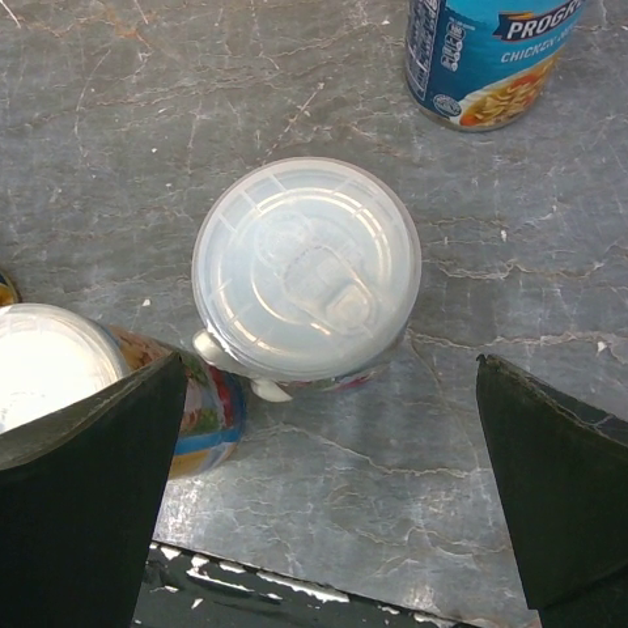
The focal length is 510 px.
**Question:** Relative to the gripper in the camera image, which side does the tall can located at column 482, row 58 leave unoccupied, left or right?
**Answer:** left

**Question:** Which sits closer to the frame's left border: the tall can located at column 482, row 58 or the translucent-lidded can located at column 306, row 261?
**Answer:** the translucent-lidded can

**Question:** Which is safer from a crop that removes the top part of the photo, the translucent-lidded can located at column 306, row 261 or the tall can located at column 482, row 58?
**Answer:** the translucent-lidded can

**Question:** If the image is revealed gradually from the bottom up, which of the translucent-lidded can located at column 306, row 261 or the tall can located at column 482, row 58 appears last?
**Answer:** the tall can

